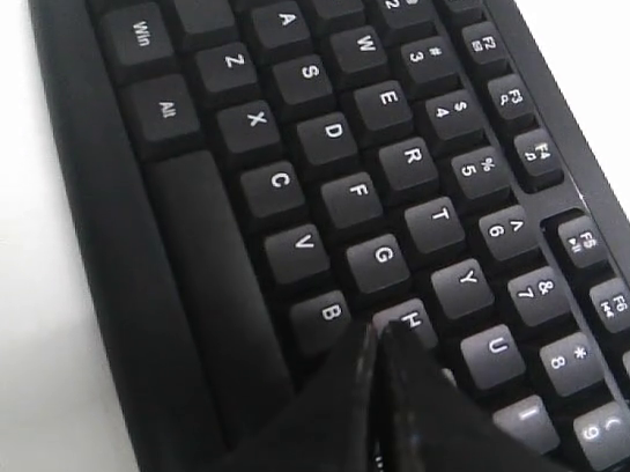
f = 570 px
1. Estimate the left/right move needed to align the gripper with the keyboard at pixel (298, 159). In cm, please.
2.0 centimetres to the left.
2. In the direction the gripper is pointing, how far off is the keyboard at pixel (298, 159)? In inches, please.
About 2.1 inches.
